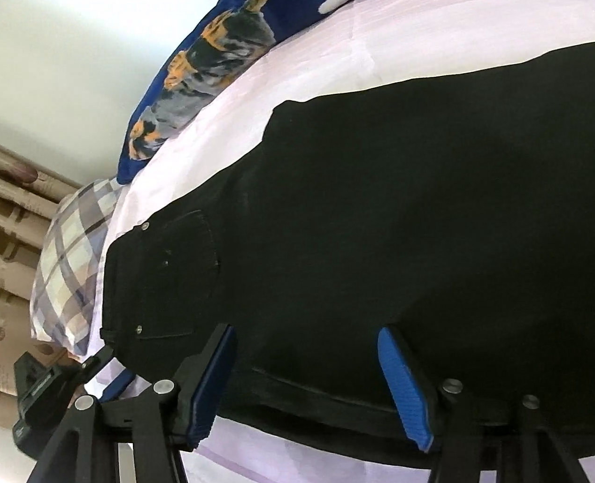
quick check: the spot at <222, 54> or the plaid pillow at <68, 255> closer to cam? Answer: the spot at <222, 54>
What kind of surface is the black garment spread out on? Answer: A bed with a pale pinkish sheet
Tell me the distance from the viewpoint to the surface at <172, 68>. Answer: about 38.5 centimeters
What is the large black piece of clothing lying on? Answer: The black clothing is lying on a pale pinkish sheet.
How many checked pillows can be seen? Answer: One
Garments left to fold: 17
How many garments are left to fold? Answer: There are 17 garments left to fold.
